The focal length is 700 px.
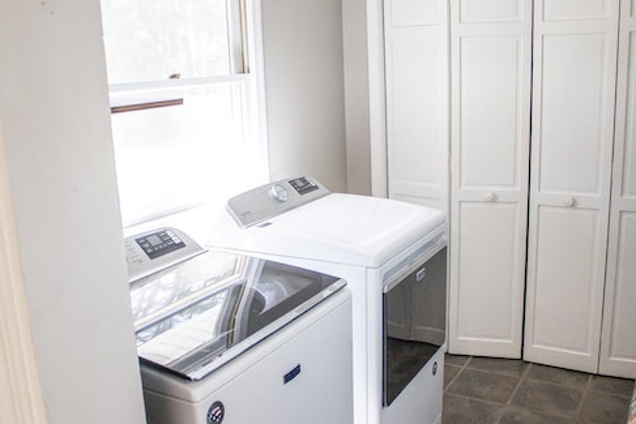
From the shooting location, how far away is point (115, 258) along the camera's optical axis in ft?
3.62

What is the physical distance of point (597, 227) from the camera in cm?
321

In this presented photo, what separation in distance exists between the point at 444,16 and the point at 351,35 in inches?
18.4

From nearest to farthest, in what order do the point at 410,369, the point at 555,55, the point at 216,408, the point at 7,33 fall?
the point at 7,33, the point at 216,408, the point at 410,369, the point at 555,55

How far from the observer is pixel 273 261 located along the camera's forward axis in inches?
88.6

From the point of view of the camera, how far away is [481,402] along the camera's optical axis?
3183 millimetres

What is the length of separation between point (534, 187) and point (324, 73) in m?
1.13

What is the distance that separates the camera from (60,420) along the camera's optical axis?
103cm

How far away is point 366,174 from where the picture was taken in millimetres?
3567

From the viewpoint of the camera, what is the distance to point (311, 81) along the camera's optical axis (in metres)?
3.23

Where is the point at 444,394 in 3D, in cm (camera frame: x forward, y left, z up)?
(326, -59, -85)

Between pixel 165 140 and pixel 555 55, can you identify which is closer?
pixel 165 140

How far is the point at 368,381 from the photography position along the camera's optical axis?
7.59 feet

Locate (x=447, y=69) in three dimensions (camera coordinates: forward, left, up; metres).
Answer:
(3.27, -0.60, 0.67)

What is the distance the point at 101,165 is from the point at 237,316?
0.81 metres

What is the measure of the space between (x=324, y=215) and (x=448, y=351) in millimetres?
1395

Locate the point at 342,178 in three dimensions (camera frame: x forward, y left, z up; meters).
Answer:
(3.57, -0.13, 0.17)

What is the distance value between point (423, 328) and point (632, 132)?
1.32 metres

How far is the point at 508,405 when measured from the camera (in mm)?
3153

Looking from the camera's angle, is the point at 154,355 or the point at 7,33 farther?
the point at 154,355

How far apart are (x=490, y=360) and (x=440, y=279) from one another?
101 centimetres

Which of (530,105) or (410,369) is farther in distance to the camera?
(530,105)

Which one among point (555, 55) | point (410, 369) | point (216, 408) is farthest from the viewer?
point (555, 55)
